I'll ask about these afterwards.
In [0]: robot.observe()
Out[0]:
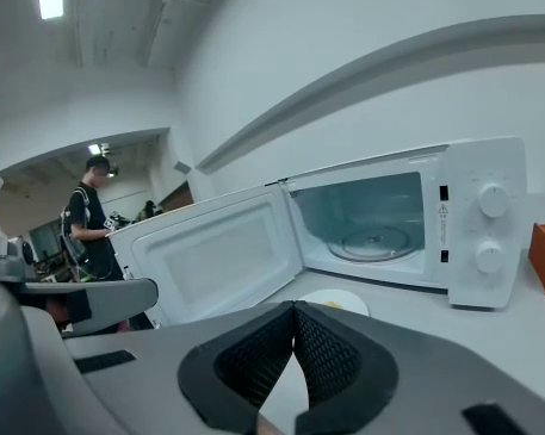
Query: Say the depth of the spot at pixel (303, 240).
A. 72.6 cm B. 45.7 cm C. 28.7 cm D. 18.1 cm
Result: B
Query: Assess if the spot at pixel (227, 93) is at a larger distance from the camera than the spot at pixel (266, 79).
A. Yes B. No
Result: A
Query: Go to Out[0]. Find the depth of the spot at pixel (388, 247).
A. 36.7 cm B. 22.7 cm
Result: A
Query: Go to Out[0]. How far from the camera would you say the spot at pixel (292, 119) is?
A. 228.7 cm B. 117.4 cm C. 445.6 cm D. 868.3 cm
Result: B
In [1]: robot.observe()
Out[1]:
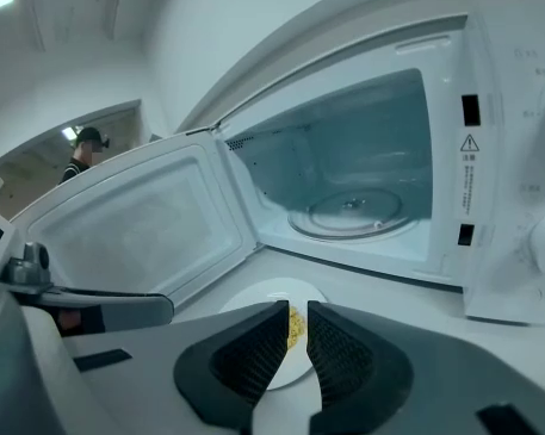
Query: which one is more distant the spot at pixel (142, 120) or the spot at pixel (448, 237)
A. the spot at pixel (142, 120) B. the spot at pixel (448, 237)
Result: A
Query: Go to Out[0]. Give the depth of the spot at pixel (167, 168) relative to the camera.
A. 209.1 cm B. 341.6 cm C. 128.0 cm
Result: B
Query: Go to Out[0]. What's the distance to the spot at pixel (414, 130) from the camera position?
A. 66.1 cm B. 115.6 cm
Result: A
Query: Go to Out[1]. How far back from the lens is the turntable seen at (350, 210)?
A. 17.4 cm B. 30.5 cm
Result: B
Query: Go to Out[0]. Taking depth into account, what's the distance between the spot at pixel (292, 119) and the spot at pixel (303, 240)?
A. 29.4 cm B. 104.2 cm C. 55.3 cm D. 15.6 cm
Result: B
